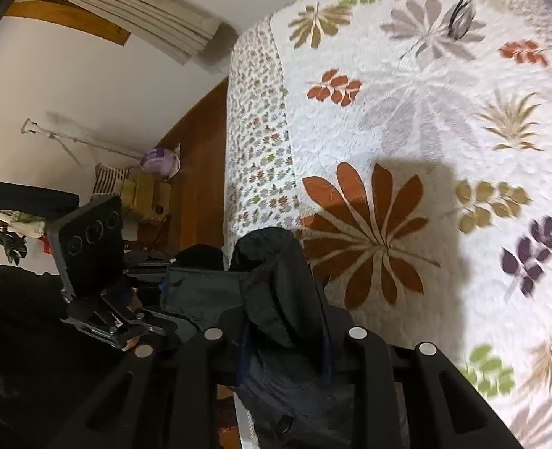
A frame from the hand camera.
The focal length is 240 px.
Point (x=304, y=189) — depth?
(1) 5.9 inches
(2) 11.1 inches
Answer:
2
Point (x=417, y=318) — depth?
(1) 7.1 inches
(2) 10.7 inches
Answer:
1
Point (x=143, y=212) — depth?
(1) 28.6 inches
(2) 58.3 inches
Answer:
2
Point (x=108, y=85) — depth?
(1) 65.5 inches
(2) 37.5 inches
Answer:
2
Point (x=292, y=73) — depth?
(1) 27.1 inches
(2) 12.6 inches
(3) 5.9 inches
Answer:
2
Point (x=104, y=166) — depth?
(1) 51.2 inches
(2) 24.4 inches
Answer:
1
